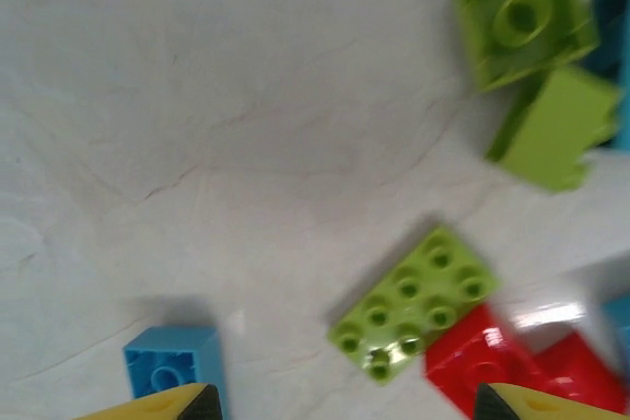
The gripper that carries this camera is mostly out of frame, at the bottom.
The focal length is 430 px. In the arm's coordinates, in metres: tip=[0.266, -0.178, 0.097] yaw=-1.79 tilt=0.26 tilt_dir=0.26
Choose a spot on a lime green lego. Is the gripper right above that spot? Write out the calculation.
Lime green lego: pixel (441, 280)
Going straight down, the gripper lands at: (369, 293)
Error right in the picture ≈ 0.027 m
Error up in the picture ≈ 0.007 m
Picture right, in the arm's axes = (cos(yaw), sin(yaw)) = (cos(-1.79), sin(-1.79)) = (-0.217, -0.976)
Picture up, in the arm's axes = (-sin(yaw), cos(yaw)) = (0.976, -0.217)
Move = error right × picture right + error up × picture up = 0.027 × (-0.217, -0.976) + 0.007 × (0.976, -0.217) = (0.001, -0.028) m
New position = tip + move = (0.266, -0.178) + (0.001, -0.028) = (0.267, -0.206) m
Length of the move = √(0.001² + (-0.028)²) = 0.028 m
Lined up (within 0.02 m)? 0.028 ≥ 0.02, so no
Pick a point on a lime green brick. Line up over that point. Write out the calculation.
Lime green brick: pixel (562, 114)
Going straight down, the gripper lands at: (369, 293)
Error right in the picture ≈ 0.056 m
Error up in the picture ≈ 0.064 m
Picture right, in the arm's axes = (cos(yaw), sin(yaw)) = (cos(-1.79), sin(-1.79)) = (-0.217, -0.976)
Picture up, in the arm's axes = (-sin(yaw), cos(yaw)) = (0.976, -0.217)
Move = error right × picture right + error up × picture up = 0.056 × (-0.217, -0.976) + 0.064 × (0.976, -0.217) = (0.050, -0.069) m
New position = tip + move = (0.266, -0.178) + (0.050, -0.069) = (0.316, -0.247) m
Length of the move = √(0.050² + (-0.069)²) = 0.085 m
Lined up before the move (within 0.02 m)? 0.085 ≥ 0.02, so no
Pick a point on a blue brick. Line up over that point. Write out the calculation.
Blue brick: pixel (168, 357)
Going straight down, the gripper lands at: (369, 293)
Error right in the picture ≈ -0.079 m
Error up in the picture ≈ -0.027 m
Picture right, in the arm's axes = (cos(yaw), sin(yaw)) = (cos(-1.79), sin(-1.79)) = (-0.217, -0.976)
Picture up, in the arm's axes = (-sin(yaw), cos(yaw)) = (0.976, -0.217)
Move = error right × picture right + error up × picture up = -0.079 × (-0.217, -0.976) + (-0.027) × (0.976, -0.217) = (-0.009, 0.083) m
New position = tip + move = (0.266, -0.178) + (-0.009, 0.083) = (0.257, -0.095) m
Length of the move = √((-0.009)² + 0.083²) = 0.083 m
Lined up before the move (within 0.02 m)? 0.083 ≥ 0.02, so no
